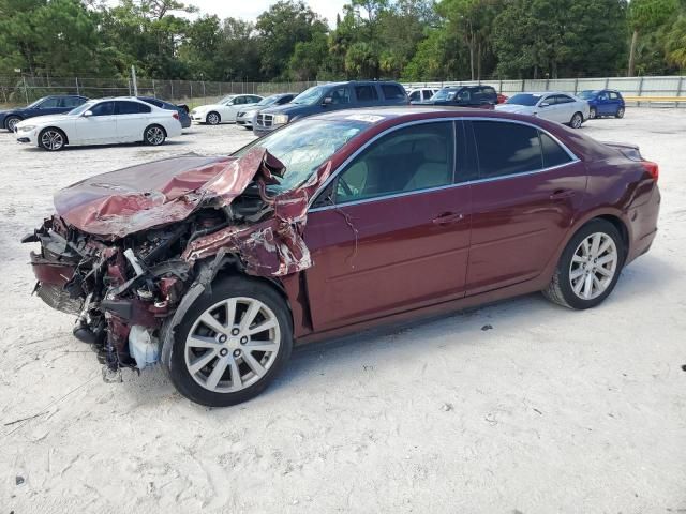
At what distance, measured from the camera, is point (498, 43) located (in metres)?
53.0

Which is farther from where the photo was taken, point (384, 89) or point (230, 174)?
point (384, 89)

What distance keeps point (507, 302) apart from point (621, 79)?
4251 cm

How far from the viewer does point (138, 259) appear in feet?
10.4

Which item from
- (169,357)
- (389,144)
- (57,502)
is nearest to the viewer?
(57,502)

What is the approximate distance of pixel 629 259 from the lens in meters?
4.93

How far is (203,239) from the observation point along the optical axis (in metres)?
3.23

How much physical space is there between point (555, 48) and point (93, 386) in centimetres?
5370

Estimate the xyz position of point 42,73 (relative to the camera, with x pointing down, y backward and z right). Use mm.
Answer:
(-11824, -36938, -19340)

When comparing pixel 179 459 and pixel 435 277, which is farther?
pixel 435 277

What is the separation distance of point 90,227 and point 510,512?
268 cm

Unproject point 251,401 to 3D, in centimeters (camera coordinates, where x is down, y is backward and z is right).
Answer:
(87, -346, -55)

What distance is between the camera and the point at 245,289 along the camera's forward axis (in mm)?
3264

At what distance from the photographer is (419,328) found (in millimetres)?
4453

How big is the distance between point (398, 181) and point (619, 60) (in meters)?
56.6

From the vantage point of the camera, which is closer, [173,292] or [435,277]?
[173,292]

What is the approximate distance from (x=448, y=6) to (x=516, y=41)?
14.1 m

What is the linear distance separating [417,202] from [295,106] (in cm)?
1396

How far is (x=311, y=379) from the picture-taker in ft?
12.2

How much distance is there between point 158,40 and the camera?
191ft

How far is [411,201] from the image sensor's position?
3.81 m

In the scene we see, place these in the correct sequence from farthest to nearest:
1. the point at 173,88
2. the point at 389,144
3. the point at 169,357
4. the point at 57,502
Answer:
the point at 173,88, the point at 389,144, the point at 169,357, the point at 57,502

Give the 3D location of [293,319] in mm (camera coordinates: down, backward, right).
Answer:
(384, -3520, -305)
